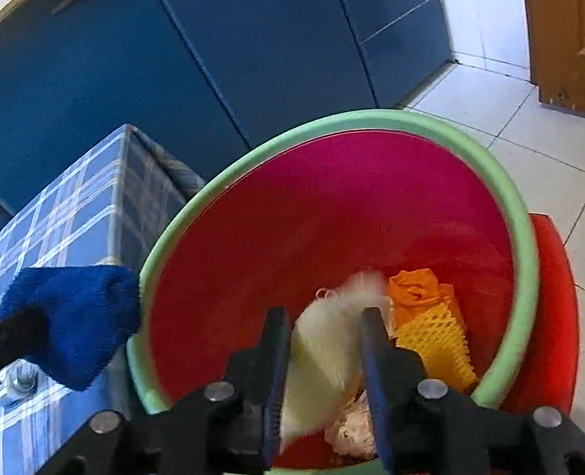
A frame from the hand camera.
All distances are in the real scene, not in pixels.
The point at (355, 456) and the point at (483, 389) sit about 22 centimeters from each other.
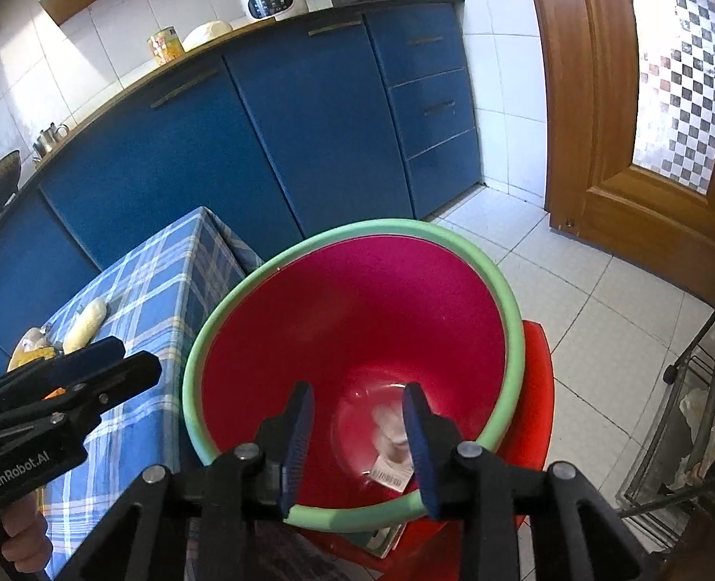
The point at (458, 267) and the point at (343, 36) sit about 72 centimeters from each other.
